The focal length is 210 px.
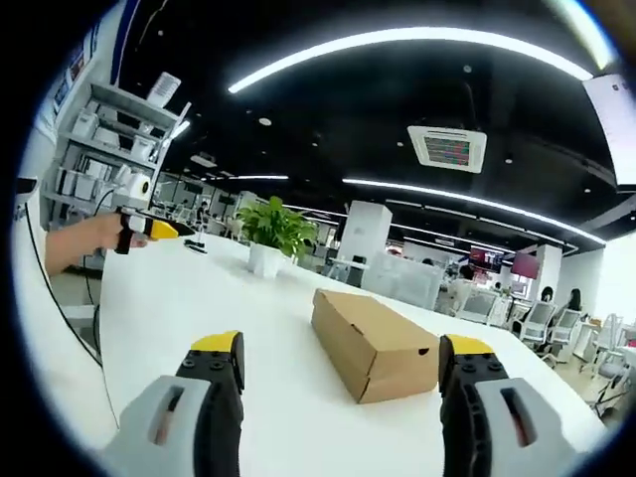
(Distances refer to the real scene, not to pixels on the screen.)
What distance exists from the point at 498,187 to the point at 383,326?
3.749 m

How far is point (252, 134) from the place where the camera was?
11.139 feet

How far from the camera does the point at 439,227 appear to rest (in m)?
5.108

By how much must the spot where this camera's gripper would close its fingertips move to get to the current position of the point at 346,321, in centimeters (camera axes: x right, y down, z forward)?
(0.7, 6.9, 18.5)

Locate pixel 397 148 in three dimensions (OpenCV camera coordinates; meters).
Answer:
(0.955, -1.437, 2.887)

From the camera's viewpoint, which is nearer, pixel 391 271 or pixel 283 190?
pixel 391 271

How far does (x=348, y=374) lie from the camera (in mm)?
264

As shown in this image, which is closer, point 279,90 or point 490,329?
point 490,329

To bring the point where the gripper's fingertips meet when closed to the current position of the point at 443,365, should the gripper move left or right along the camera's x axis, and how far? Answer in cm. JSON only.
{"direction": "right", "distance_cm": 4.6}

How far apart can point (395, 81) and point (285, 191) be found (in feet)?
13.864

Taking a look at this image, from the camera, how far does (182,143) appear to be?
3736 mm

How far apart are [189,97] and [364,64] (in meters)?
2.881

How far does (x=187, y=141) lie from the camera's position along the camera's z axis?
3.683 meters

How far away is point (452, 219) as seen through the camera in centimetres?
487.2

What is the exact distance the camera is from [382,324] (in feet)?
1.069

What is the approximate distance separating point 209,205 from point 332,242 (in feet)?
11.863

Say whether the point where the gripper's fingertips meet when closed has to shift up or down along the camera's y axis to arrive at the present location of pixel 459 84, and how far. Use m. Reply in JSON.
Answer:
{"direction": "up", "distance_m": 1.607}

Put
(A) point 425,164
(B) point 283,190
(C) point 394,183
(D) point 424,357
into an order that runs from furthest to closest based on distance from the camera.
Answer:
1. (B) point 283,190
2. (C) point 394,183
3. (A) point 425,164
4. (D) point 424,357

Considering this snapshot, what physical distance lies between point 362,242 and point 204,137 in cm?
471.9

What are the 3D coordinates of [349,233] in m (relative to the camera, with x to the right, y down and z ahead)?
(0.390, -0.244, 5.567)

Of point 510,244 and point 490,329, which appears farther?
point 510,244

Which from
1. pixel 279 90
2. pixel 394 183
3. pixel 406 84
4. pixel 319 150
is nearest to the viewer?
pixel 406 84

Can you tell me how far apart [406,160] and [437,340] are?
131.63 inches

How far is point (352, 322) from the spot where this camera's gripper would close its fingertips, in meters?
0.188

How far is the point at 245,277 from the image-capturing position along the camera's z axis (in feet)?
2.371

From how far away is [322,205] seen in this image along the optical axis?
572.1 centimetres

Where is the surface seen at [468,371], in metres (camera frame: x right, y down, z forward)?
(0.057, 0.055, 0.062)
